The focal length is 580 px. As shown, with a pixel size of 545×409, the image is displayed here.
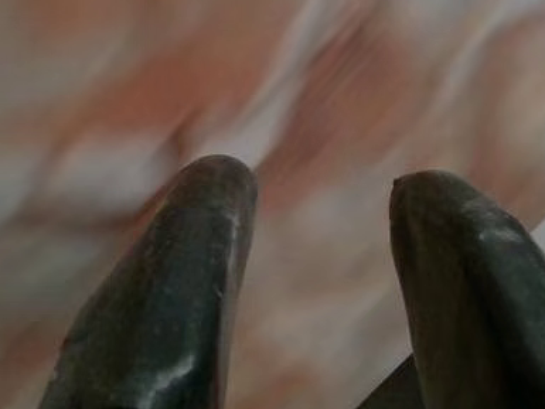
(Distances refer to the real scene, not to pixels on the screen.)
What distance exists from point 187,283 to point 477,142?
0.142 m

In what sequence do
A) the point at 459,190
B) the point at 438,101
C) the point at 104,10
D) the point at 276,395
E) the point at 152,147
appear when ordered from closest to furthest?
the point at 459,190 < the point at 104,10 < the point at 152,147 < the point at 438,101 < the point at 276,395

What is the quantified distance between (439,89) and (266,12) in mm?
62

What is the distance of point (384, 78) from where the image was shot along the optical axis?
147 millimetres

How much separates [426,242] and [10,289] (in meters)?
0.111

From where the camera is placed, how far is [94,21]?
10.7cm

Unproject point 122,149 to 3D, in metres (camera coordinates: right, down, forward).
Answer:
(-0.035, -0.013, 0.130)

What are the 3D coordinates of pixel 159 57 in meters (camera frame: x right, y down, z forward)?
(-0.024, -0.031, 0.118)

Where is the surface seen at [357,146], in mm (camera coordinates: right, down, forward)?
(24, -17, 160)

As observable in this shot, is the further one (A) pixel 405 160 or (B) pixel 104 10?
(A) pixel 405 160

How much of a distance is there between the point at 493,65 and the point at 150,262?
13.0 centimetres

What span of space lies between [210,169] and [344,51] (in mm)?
52

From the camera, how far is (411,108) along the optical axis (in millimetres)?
158

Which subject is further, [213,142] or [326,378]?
[326,378]

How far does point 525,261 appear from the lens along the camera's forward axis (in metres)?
0.067

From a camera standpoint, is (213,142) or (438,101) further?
(438,101)

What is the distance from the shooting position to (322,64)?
0.447 feet

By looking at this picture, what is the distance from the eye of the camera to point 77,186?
13.2cm

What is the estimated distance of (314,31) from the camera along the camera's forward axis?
5.07 inches

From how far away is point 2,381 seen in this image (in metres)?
0.169

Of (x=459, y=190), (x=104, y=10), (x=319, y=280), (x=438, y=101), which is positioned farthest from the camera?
(x=319, y=280)

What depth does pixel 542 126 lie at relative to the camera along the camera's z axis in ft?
0.618
